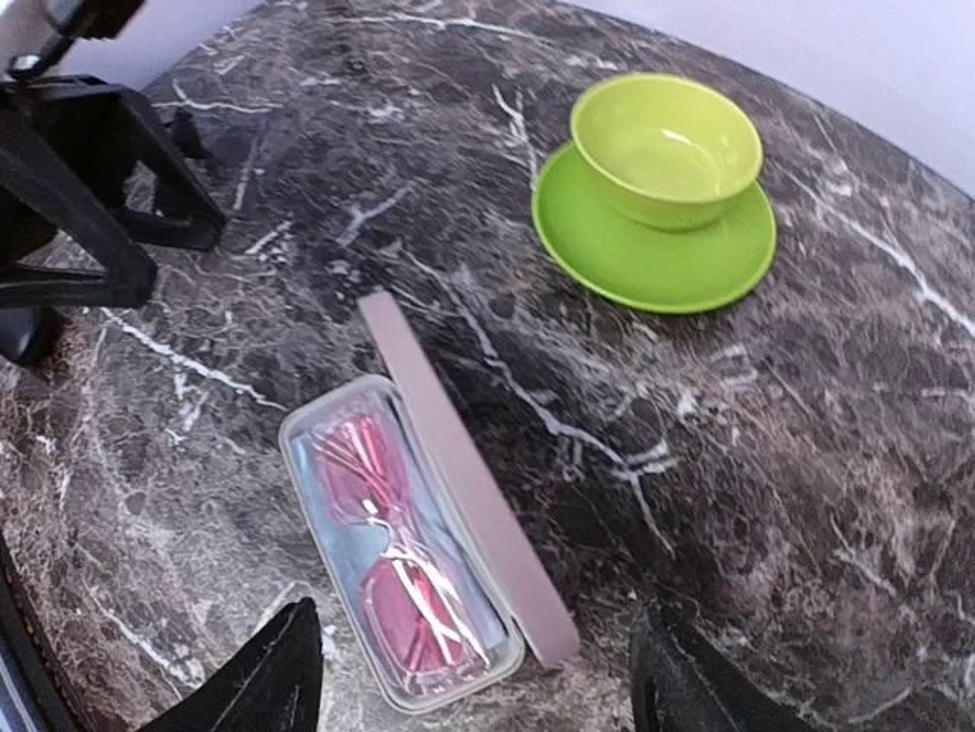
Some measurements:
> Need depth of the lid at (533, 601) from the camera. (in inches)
Maybe 5.9 in.
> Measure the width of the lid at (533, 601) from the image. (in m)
Probably around 0.015 m.
